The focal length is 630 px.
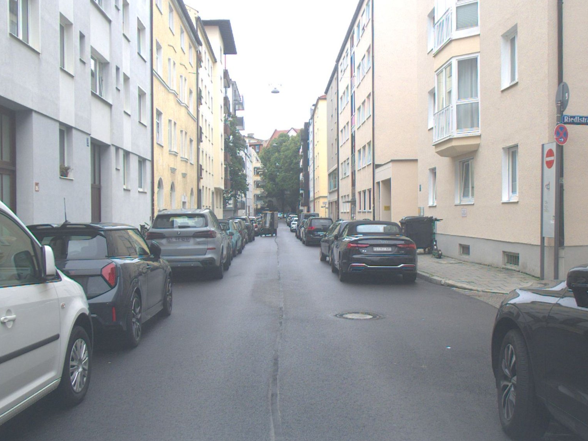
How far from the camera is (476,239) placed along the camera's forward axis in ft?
61.0

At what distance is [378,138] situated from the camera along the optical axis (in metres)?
36.1

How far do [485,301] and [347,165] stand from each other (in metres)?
40.4

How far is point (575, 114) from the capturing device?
1369cm

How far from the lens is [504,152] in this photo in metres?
16.4

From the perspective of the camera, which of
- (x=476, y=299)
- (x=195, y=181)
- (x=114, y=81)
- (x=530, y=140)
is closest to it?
(x=476, y=299)

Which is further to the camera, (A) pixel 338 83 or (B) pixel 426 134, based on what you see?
(A) pixel 338 83

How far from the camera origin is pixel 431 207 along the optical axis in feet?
77.8

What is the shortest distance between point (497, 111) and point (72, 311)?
46.8 feet

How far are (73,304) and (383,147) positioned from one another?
32.1 m

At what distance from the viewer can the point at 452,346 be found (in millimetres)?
7239

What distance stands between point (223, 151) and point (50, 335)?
60259mm

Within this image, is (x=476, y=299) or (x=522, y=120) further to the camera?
(x=522, y=120)

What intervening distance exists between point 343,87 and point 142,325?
48.0 meters

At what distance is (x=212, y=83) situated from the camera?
57.9 m

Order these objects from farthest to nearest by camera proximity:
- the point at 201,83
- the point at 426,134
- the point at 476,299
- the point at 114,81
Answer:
the point at 201,83, the point at 426,134, the point at 114,81, the point at 476,299

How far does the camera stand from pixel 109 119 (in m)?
21.7

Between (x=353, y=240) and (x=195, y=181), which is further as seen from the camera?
(x=195, y=181)

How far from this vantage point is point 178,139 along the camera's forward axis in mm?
36845

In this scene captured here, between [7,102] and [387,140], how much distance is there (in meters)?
25.3

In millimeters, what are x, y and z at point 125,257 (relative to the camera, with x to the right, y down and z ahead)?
(-1926, 406, 7153)

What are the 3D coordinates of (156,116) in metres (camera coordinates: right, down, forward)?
(-6.74, -4.85, 30.60)

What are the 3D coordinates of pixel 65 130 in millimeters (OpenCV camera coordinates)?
(-6416, -2419, 17532)
